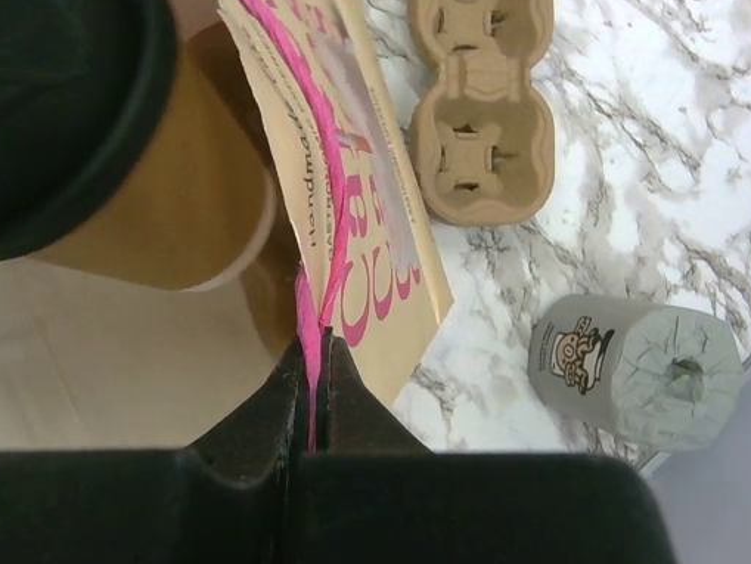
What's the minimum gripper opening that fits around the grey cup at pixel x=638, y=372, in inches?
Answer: 3.7 in
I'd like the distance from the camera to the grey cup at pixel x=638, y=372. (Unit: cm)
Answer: 38.3 cm
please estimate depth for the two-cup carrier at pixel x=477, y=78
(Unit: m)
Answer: 0.416 m
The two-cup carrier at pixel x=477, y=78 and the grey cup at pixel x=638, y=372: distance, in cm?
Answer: 23.1 cm
